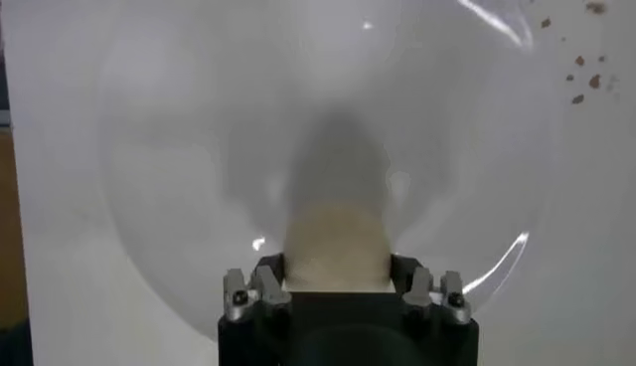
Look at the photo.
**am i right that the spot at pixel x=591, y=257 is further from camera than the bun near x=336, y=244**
yes

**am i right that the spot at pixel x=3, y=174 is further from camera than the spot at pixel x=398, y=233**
yes

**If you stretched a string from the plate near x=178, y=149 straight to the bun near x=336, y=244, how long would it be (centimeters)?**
Around 13.5 cm.

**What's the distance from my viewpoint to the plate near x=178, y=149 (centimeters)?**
Depth: 24.3 cm.

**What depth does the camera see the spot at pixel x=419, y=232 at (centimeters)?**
I'd say 25.6 cm.

